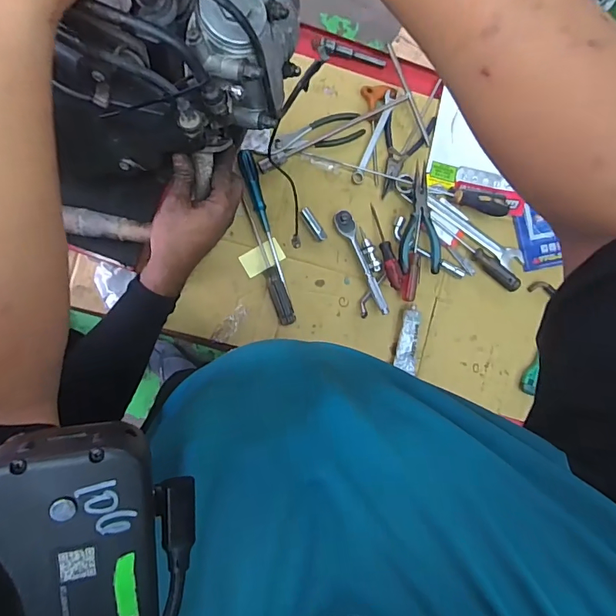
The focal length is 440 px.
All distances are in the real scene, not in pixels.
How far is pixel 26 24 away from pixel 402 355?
2.220ft

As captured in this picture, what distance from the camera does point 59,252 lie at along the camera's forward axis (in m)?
0.282

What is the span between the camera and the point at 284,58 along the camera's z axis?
41.4cm

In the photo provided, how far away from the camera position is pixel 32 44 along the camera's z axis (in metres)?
0.232

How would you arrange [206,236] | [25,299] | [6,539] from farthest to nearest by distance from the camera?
[206,236]
[25,299]
[6,539]

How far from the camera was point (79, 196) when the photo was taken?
0.532 metres

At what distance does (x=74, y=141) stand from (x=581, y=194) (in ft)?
1.637

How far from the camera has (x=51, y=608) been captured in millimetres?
133

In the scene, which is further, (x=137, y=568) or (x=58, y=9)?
(x=58, y=9)

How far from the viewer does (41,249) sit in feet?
0.863

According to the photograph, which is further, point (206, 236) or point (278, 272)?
point (278, 272)

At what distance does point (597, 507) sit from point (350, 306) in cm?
59.2

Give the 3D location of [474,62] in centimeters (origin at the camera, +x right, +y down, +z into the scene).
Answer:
(9.3, -13.7, 24.5)

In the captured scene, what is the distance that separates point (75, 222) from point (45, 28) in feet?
1.035

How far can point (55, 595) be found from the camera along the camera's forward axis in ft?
0.435

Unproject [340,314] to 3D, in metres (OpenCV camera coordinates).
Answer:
(0.059, 0.012, 0.783)

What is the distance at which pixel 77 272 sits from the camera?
2.409ft

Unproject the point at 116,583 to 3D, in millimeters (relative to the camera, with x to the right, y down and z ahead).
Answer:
(-61, 87, 138)

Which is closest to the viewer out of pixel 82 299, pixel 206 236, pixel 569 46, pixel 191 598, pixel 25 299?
pixel 191 598

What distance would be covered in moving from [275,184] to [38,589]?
2.279 ft

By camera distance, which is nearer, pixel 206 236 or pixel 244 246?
pixel 206 236

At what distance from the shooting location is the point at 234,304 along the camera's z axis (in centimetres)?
76.1

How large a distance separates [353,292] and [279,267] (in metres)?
0.140
